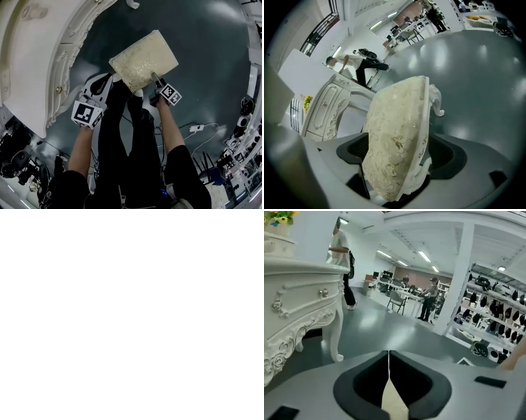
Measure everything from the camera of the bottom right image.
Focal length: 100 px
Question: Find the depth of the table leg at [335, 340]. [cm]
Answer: Maybe 59 cm.

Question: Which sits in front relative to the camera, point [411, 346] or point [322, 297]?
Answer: The closer one is point [322, 297].

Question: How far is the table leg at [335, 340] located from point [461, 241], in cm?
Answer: Approximately 242 cm.

